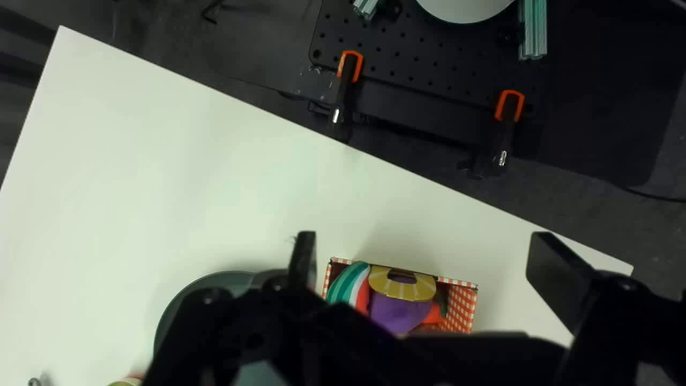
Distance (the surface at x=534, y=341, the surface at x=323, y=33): 51 cm
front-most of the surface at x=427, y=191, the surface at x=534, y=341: The surface at x=534, y=341
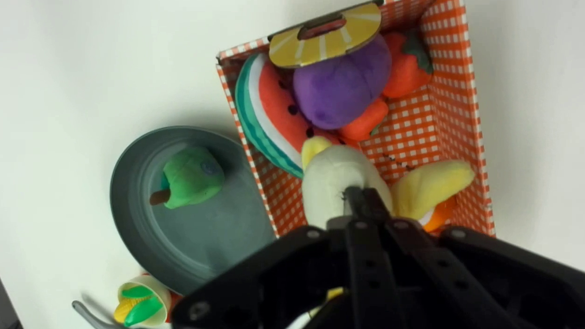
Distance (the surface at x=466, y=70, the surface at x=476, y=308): 19 cm
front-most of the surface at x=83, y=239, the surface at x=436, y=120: The surface at x=436, y=120
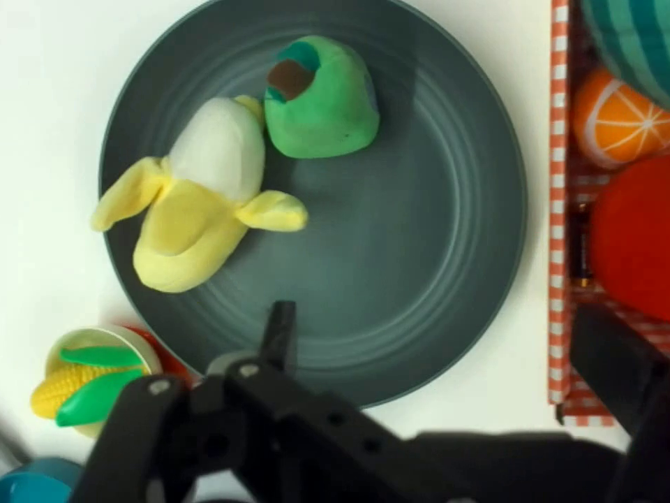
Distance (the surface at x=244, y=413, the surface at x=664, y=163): 24 cm
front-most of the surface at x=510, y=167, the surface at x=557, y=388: The surface at x=557, y=388
